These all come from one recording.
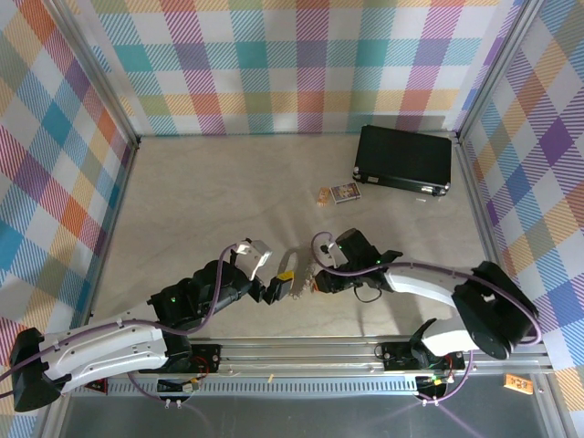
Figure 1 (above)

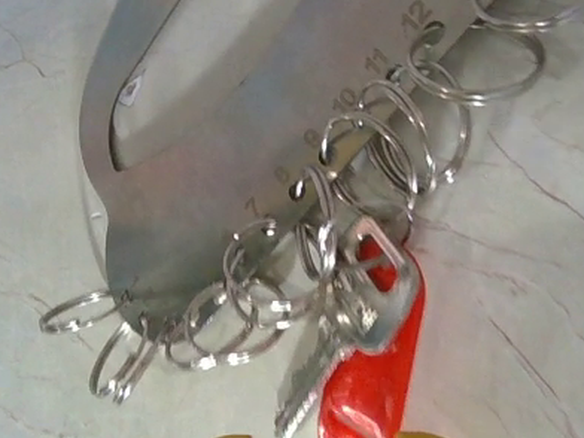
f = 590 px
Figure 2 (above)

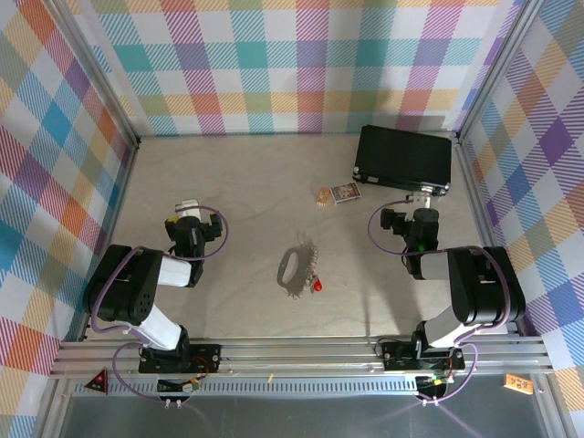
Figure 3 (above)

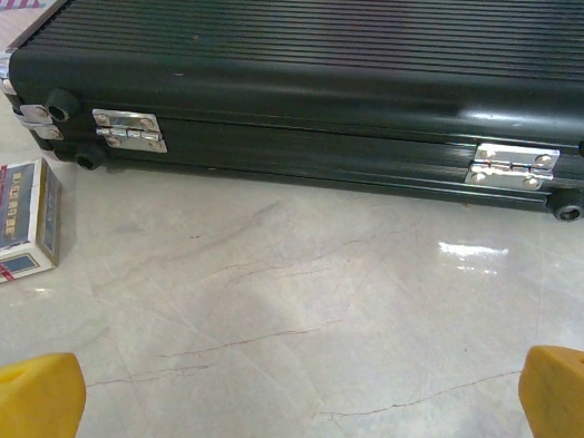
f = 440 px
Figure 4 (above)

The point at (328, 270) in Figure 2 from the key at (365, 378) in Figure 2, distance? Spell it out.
Twenty-three millimetres.
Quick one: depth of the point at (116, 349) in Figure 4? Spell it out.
One hundred seventy-five millimetres.
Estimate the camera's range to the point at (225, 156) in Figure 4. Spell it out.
Two hundred thirteen millimetres.
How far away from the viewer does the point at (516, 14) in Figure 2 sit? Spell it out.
One hundred four millimetres.
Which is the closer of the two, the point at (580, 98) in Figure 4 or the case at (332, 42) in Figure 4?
The point at (580, 98) in Figure 4.
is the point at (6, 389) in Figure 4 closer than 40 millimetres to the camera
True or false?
False.
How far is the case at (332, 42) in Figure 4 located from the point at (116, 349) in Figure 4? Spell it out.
One hundred sixty millimetres.
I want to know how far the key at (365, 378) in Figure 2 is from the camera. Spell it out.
One hundred ten millimetres.
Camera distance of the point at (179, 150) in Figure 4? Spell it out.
Two hundred fourteen millimetres.
